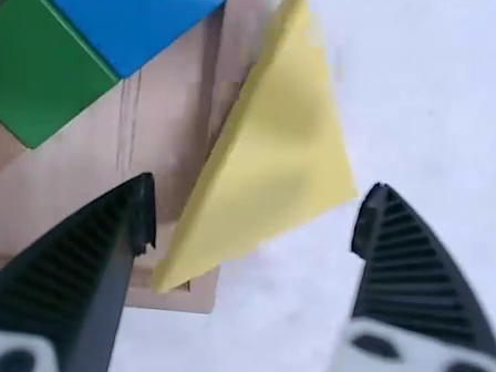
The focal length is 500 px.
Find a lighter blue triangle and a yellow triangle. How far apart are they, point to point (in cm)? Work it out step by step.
Lighter blue triangle: pixel (123, 17), depth: about 13.0 cm
Yellow triangle: pixel (274, 151), depth: about 14.8 cm
Gap across the image: about 5.6 cm
Depth gap = 14.8 - 13.0 = 1.8 cm
Straight-line distance = sqrt(gap across the image^2 + depth gap^2) = sqrt(5.6^2 + 1.8^2) = 5.9 cm
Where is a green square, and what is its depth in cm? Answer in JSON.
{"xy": [24, 62], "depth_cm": 13.5}
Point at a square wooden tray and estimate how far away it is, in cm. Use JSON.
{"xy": [244, 17], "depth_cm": 13.1}
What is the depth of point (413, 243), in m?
0.100
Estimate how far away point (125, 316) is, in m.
0.188
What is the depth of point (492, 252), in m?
0.166
